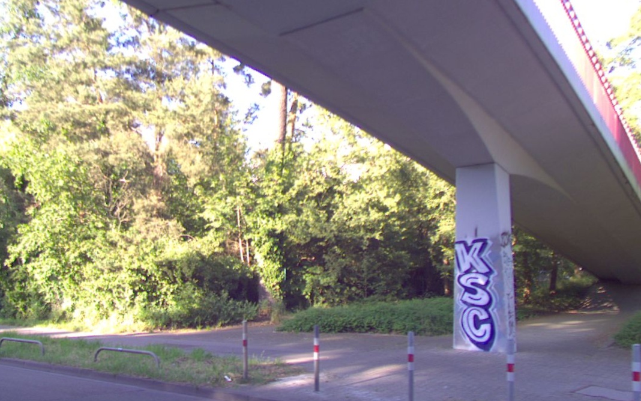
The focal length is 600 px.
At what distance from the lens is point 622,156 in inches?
640

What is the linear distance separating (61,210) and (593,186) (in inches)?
629

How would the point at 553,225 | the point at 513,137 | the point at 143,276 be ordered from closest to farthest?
the point at 513,137, the point at 143,276, the point at 553,225

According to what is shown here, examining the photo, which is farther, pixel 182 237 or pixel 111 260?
pixel 182 237

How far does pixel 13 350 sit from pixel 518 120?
11.9 meters

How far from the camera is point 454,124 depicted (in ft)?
38.7

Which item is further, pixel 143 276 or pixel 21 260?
pixel 21 260

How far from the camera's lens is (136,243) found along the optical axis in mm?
18831

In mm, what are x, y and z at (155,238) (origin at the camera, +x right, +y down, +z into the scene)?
(-5496, 1198, 19414)

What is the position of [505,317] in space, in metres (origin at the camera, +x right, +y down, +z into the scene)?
(3.75, 2.37, 13.04)

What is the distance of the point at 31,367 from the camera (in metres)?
11.3

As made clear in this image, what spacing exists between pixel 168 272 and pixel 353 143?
809 cm

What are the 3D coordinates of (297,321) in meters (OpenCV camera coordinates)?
(-0.79, 4.06, 20.66)

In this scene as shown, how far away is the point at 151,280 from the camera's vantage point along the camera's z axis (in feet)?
62.2

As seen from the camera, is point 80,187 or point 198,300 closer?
point 198,300

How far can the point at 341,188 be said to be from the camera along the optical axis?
75.1ft

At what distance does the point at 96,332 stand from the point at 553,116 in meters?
13.8

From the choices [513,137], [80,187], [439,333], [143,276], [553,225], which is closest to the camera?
[513,137]

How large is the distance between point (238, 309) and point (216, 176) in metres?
4.48

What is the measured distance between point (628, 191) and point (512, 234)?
6.40 metres

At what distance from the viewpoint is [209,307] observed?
761 inches

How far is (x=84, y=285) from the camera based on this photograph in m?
19.9

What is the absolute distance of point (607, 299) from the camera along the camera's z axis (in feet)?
109
